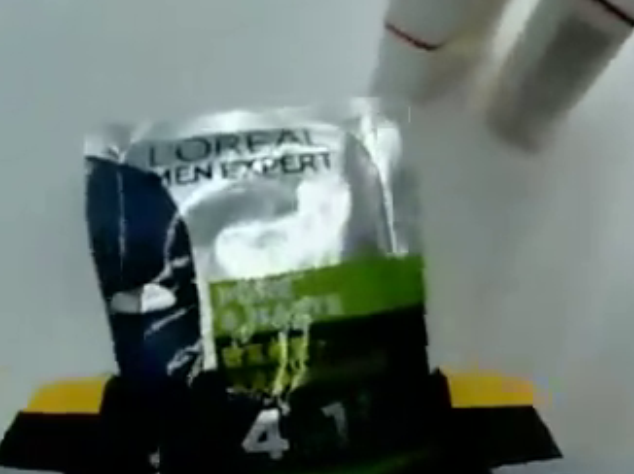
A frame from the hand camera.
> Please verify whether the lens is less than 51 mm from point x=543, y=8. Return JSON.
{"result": false}
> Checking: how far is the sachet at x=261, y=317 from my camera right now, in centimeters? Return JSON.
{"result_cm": 12.7}
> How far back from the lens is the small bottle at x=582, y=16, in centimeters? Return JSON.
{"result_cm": 9.5}
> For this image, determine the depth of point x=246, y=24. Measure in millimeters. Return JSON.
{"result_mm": 170}
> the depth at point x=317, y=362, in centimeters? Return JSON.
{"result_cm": 12.4}
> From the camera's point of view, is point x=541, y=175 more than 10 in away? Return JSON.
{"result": false}
